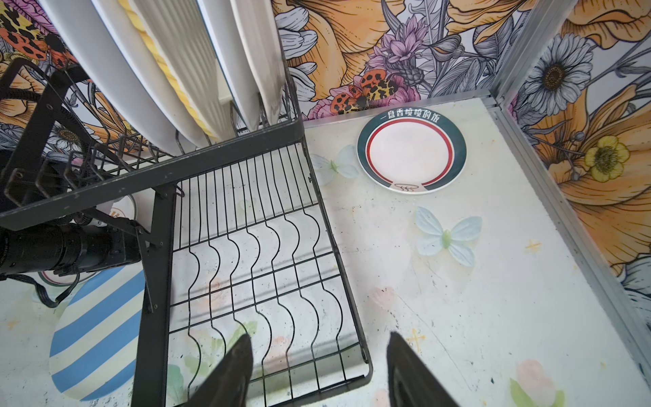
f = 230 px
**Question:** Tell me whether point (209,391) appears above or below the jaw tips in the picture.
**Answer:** Below

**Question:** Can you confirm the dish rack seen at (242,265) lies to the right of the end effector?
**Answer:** No

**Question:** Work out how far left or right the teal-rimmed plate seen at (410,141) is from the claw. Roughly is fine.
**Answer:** 7 in right

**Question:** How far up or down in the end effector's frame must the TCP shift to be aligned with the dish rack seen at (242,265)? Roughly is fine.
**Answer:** 6 in down

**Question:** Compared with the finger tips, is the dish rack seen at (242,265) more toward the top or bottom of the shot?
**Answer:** Top

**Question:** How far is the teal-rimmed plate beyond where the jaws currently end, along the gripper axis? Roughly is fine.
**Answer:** Approx. 16 in

